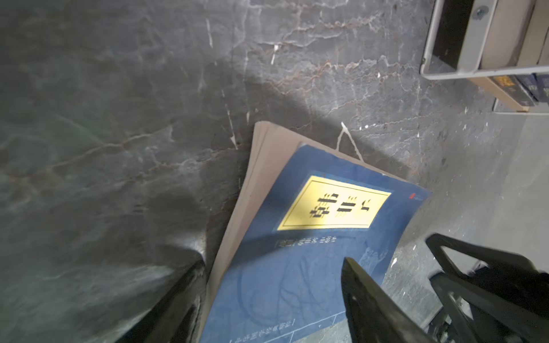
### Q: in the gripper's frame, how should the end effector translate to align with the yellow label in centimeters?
Right: 3.3 centimeters and up: 2.3 centimeters.

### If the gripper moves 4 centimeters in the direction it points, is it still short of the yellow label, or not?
No.

